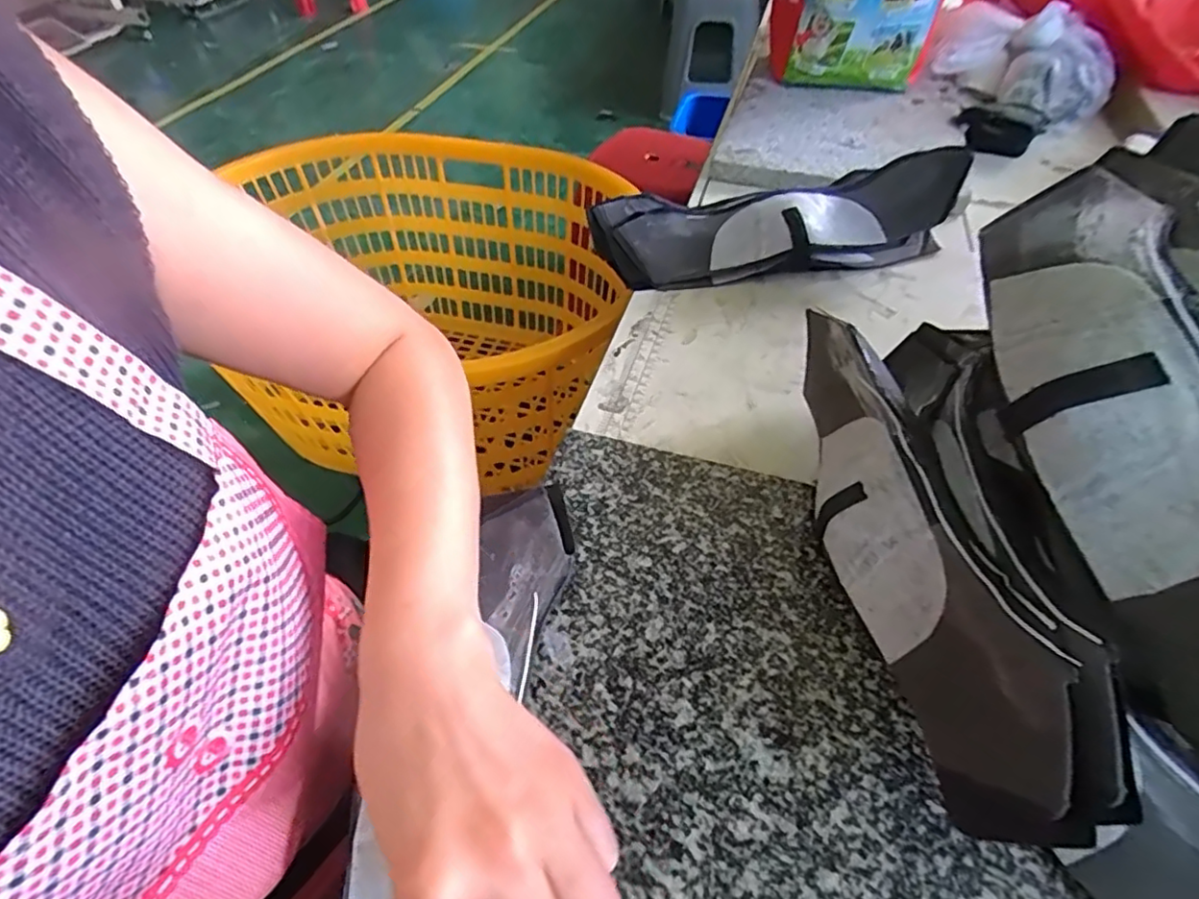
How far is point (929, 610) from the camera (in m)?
0.310
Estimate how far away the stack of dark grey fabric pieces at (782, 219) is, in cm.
54.5
